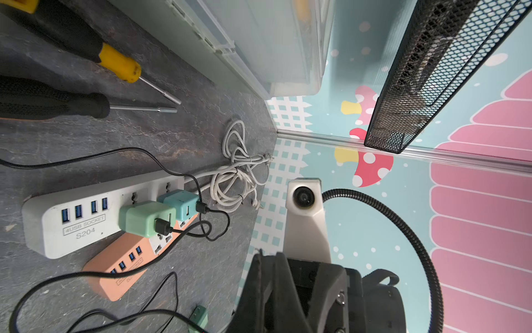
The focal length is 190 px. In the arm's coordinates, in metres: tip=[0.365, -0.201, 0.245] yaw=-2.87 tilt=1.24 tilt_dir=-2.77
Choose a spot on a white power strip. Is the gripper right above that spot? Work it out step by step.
White power strip: pixel (72, 224)
Going straight down, the gripper lands at: (25, 191)
Gap right in the picture ≈ 0.008 m
Gap up in the picture ≈ -0.033 m
Picture right, in the arm's axes = (cos(yaw), sin(yaw)) = (cos(-2.87), sin(-2.87)) = (-0.963, -0.268)
Picture up, in the arm's axes = (-sin(yaw), cos(yaw)) = (0.268, -0.963)
Move = gap right × picture right + gap up × picture up = 0.008 × (-0.963, -0.268) + (-0.033) × (0.268, -0.963) = (-0.017, 0.030) m
Goal = tip + move = (0.365, -0.201) + (-0.017, 0.030) = (0.348, -0.171) m
Length of the move = √((-0.017)² + 0.030²) = 0.034 m
Lined up (within 0.02 m)? 0.034 ≥ 0.02, so no
